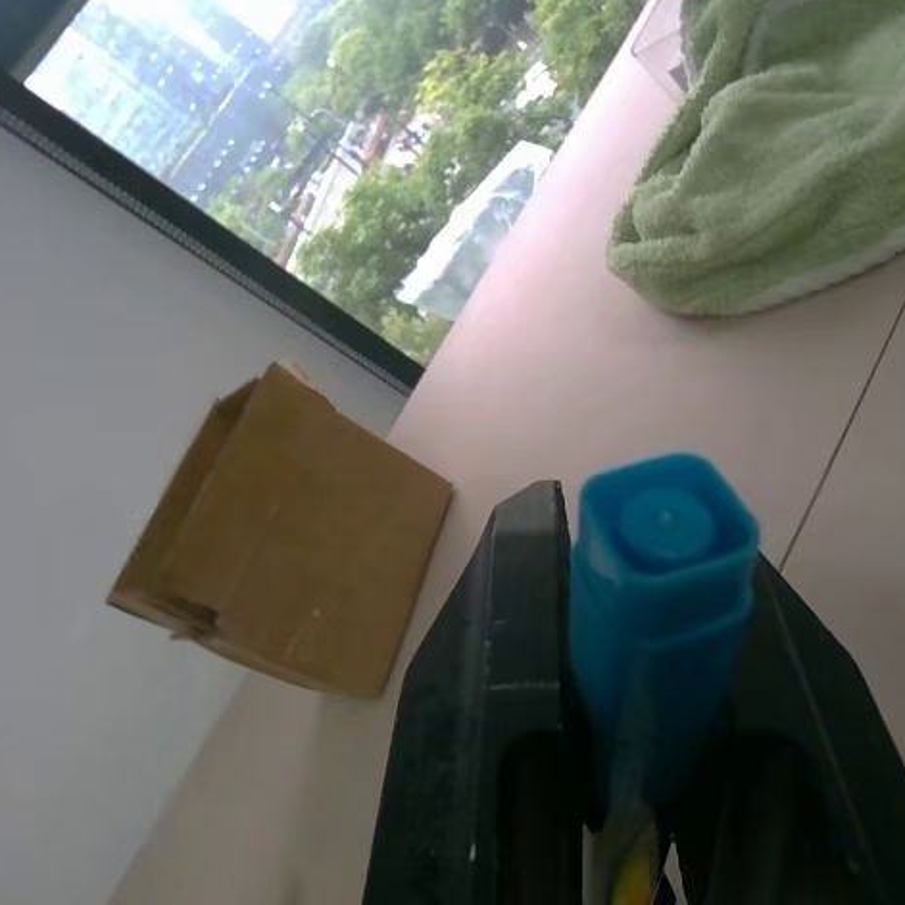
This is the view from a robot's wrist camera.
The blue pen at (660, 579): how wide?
1.3 centimeters
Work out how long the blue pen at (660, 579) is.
3.0 centimeters
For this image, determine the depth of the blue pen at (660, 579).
5.7 centimeters
